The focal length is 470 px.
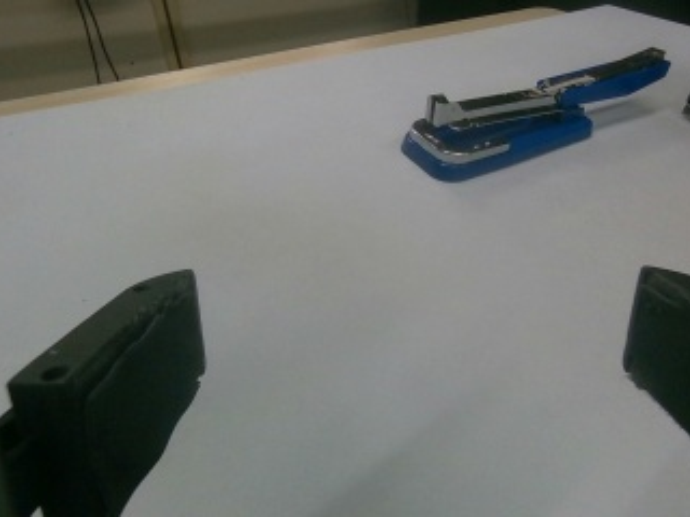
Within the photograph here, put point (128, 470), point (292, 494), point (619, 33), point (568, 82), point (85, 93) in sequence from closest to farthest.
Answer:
point (128, 470)
point (292, 494)
point (568, 82)
point (85, 93)
point (619, 33)

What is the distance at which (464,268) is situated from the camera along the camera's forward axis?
8.85 inches

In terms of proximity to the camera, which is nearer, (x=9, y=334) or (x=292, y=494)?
(x=292, y=494)

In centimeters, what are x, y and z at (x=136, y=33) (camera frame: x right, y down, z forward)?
(-57.5, -62.5, 131.8)

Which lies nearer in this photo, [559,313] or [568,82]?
[559,313]

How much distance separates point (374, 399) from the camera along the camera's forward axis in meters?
0.173

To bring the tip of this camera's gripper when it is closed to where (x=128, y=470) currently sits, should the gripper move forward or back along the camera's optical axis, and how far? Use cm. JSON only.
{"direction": "back", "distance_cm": 4.4}

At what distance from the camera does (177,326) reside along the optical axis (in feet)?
0.269

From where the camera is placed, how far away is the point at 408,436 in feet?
0.532

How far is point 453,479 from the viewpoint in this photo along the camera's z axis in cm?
15.1

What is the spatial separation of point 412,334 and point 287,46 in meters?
1.583

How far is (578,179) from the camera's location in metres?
0.281

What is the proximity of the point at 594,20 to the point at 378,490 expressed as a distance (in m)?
0.582

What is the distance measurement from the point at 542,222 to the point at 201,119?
0.248 metres

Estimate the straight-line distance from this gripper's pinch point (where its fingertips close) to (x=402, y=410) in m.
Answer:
0.074

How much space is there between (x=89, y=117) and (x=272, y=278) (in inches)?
9.10

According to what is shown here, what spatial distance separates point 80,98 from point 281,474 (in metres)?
0.412

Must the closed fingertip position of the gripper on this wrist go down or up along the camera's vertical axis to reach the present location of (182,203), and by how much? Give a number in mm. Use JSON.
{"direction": "up", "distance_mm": 39}

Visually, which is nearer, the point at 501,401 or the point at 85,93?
the point at 501,401

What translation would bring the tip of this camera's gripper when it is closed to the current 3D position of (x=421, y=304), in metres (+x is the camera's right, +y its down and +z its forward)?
(0.019, 0.013, 0.095)

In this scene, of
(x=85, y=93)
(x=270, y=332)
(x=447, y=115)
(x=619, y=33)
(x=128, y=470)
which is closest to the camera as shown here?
(x=128, y=470)

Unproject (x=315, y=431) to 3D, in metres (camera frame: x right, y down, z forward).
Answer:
(-0.010, 0.061, 0.165)

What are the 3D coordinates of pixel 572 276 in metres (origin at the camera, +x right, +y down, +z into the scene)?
(0.109, 0.009, 0.219)

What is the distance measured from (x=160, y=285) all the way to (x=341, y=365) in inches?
4.38

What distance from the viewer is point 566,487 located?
0.483ft

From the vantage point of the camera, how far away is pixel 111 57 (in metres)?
1.309

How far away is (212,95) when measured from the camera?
1.236 ft
